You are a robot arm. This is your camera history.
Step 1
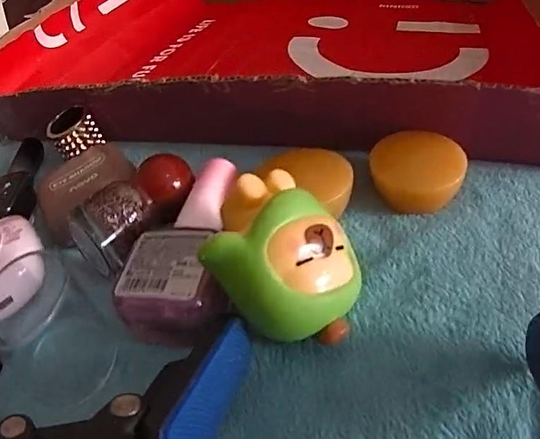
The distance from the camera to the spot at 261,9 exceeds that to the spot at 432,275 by 0.238 meters.
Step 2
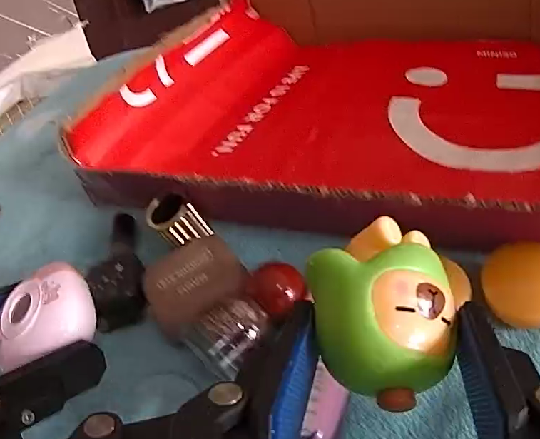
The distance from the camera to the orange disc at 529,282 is 0.142 meters.
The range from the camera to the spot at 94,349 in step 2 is 0.145 meters.
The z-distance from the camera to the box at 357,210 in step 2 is 0.180 meters.
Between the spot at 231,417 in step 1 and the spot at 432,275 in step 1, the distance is 0.079 meters.
